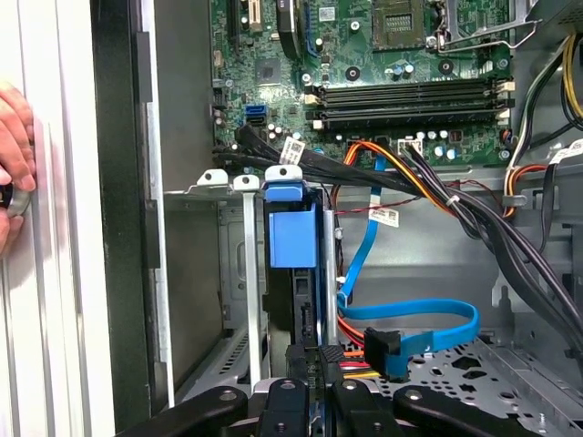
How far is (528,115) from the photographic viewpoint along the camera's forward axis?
0.282 meters

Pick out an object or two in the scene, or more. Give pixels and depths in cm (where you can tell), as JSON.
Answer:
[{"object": "motherboard", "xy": [364, 55], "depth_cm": 29.8}, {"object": "blue flat cable", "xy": [411, 308]}, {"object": "drive cage", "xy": [250, 274], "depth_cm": 17.6}, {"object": "disk", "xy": [291, 240], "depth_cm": 17.0}]

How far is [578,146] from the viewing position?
216mm

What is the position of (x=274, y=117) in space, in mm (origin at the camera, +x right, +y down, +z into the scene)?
(-12, -89, 308)

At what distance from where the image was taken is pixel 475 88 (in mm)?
283

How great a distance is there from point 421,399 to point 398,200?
0.233m

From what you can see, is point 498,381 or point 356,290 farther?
point 356,290

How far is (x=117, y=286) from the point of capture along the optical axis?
16.3cm

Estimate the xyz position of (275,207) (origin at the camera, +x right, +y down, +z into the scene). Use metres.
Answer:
(-0.006, -0.007, 0.171)

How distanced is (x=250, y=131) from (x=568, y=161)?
20.5 cm

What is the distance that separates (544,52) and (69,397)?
0.536 metres

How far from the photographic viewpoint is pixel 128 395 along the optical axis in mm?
165

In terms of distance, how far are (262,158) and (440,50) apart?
173mm

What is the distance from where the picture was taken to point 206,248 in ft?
0.950

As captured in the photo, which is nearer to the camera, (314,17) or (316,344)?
(316,344)

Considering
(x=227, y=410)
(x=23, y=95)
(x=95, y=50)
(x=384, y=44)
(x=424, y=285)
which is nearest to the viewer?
(x=227, y=410)

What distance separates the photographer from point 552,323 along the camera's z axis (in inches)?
7.42

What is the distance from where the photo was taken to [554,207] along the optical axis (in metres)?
0.235
